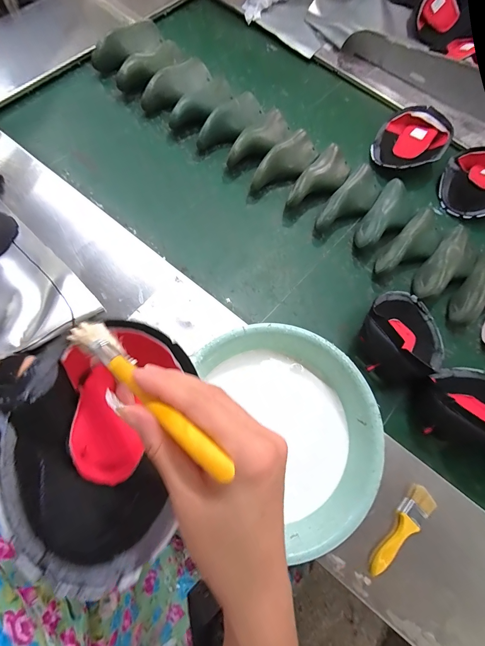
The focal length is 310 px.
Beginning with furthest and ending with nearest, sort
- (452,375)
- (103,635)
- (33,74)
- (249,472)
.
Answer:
(33,74), (452,375), (103,635), (249,472)

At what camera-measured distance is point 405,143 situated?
0.801m

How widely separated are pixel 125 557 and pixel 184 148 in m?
0.824

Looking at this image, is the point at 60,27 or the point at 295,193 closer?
the point at 295,193

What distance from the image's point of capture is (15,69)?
2.452ft

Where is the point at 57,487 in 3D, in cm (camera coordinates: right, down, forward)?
(-13.5, 12.0, 22.5)

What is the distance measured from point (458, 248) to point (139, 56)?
88.4 centimetres

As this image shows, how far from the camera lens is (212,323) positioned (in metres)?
0.599

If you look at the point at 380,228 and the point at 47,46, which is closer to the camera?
the point at 380,228

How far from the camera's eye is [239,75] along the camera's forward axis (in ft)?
2.836

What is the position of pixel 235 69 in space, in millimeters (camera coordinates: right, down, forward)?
(-20, -719, 873)

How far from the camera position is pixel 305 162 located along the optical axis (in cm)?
72.9

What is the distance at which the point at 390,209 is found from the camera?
69.5 centimetres

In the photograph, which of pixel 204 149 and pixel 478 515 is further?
pixel 204 149

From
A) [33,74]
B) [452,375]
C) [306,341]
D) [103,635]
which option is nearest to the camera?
[103,635]

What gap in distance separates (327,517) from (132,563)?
0.307 metres

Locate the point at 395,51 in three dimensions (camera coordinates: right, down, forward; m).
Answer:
(0.410, -0.729, 0.826)

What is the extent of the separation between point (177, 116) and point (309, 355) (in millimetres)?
659

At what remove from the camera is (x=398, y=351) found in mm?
527

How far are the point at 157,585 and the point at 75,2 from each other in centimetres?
137.5

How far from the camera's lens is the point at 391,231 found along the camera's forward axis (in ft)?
2.356

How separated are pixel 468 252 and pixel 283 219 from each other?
42.7 cm

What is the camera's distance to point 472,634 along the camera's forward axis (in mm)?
461
